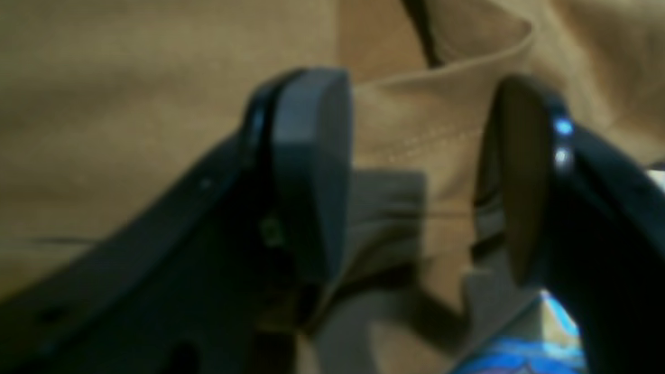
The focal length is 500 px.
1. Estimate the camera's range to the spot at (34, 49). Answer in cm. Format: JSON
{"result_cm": 14.0}
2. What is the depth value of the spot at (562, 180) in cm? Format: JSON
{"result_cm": 7.8}
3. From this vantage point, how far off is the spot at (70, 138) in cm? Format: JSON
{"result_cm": 14.2}
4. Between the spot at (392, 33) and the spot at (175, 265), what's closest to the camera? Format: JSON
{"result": "spot at (175, 265)"}
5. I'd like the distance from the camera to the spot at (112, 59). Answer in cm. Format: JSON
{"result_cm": 13.9}
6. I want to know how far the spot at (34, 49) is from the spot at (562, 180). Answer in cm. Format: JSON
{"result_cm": 13.5}
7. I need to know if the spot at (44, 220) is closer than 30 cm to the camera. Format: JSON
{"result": true}
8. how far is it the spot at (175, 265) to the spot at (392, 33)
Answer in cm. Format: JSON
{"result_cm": 9.4}
